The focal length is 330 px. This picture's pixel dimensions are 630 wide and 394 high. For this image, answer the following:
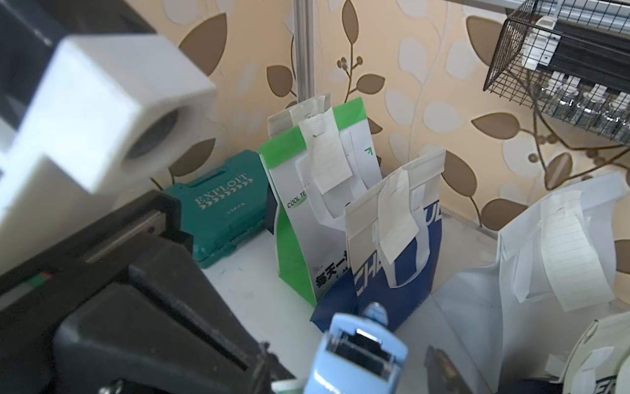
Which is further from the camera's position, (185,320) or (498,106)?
(498,106)

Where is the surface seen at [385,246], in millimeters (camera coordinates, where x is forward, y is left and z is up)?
(407, -91, -57)

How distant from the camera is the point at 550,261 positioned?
1.315 feet

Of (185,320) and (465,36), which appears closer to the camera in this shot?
(185,320)

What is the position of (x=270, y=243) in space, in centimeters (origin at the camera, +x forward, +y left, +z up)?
(66.7, 8.3, -8.5)

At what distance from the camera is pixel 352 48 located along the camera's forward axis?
70.6 cm

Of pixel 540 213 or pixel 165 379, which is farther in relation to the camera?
pixel 540 213

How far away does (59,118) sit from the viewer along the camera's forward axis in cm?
7.3

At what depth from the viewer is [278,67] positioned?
783 mm

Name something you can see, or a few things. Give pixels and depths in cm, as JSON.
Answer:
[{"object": "plain white bag", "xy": [522, 255], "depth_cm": 38.2}, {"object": "lined receipt", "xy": [571, 250], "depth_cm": 40.0}, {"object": "green-and-white bag", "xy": [298, 226], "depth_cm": 47.7}, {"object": "navy-and-white lettered bag", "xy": [396, 279], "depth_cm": 45.6}]

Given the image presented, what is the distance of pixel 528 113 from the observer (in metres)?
0.523

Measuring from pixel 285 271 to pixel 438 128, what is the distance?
0.403m

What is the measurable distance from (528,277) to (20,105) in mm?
473

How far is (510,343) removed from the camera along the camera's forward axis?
1.322ft

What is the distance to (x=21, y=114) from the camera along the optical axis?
0.237 feet

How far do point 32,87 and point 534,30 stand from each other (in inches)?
16.86

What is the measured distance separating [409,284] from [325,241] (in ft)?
0.465

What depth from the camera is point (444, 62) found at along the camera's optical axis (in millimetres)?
581
